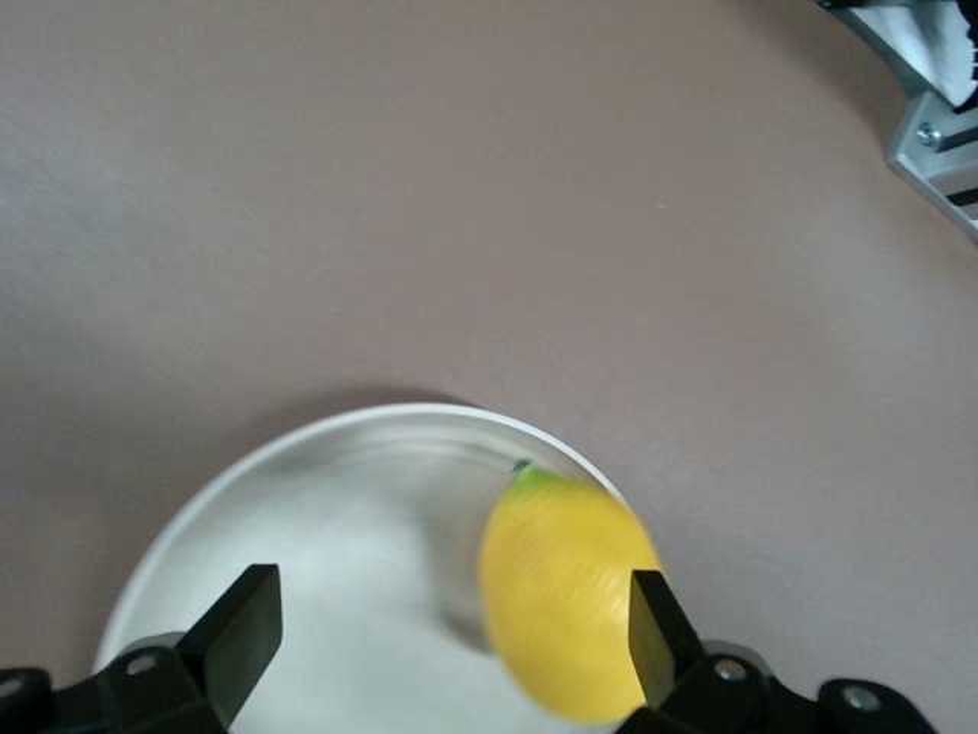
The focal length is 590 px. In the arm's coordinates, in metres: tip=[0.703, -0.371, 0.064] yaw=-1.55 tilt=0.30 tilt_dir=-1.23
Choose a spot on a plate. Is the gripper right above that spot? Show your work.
Plate: at (369, 503)
Spot straight below the gripper: (422, 543)
Gap right in the picture ≈ -0.019 m
Gap up in the picture ≈ 0.016 m
Picture right, in the arm's axes = (cos(yaw), sin(yaw)) = (cos(-1.55), sin(-1.55)) = (0.021, -1.000)
Picture up, in the arm's axes = (-sin(yaw), cos(yaw)) = (1.000, 0.021)
Move = gap right * picture right + gap up * picture up = -0.019 * (0.021, -1.000) + 0.016 * (1.000, 0.021) = (0.016, 0.019) m
Target = tip + move = (0.703, -0.371) + (0.016, 0.019) = (0.719, -0.352) m
Distance to move = sqrt(0.016^2 + 0.019^2) = 0.025 m
Lined up (within 0.02 m)? 0.025 >= 0.02, so no
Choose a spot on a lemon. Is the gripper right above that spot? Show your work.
Lemon: at (561, 551)
Spot straight below the gripper: (422, 543)
Gap right in the picture ≈ 0.041 m
Gap up in the picture ≈ 0.002 m
Picture right, in the arm's axes = (cos(yaw), sin(yaw)) = (cos(-1.55), sin(-1.55)) = (0.021, -1.000)
Picture up, in the arm's axes = (-sin(yaw), cos(yaw)) = (1.000, 0.021)
Move = gap right * picture right + gap up * picture up = 0.041 * (0.021, -1.000) + 0.002 * (1.000, 0.021) = (0.003, -0.041) m
Target = tip + move = (0.703, -0.371) + (0.003, -0.041) = (0.706, -0.412) m
Distance to move = sqrt(0.003^2 + (-0.041)^2) = 0.041 m
Lined up (within 0.02 m)? 0.041 >= 0.02, so no
